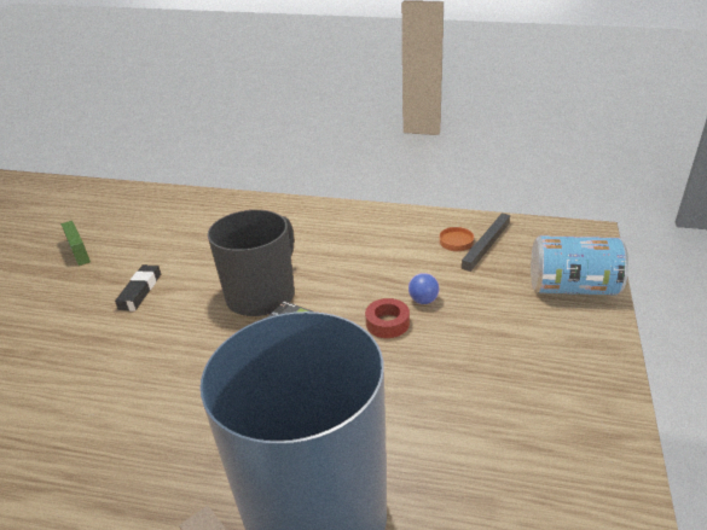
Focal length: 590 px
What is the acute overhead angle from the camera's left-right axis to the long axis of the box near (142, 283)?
81 deg
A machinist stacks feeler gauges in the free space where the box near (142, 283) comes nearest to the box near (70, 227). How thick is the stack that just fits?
9.2 cm
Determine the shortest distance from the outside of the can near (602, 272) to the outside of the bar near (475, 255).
7.3 cm
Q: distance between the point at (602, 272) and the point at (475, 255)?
17.6 cm
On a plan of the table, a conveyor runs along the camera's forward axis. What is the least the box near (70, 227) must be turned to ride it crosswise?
59 deg
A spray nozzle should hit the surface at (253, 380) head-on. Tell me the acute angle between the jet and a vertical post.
89 deg
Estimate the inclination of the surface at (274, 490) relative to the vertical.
1 deg
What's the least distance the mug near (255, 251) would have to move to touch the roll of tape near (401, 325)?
10.8 cm
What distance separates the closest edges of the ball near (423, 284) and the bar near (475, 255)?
6.9 cm
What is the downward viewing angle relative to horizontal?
35 deg
